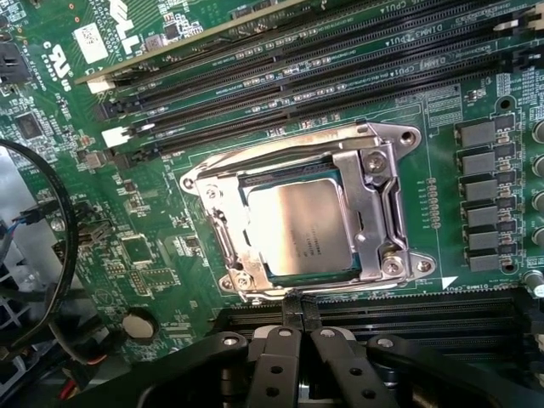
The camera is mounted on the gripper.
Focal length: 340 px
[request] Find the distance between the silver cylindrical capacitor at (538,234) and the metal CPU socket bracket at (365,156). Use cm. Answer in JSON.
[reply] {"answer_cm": 7}
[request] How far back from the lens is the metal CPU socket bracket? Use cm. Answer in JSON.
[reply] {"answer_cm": 13}
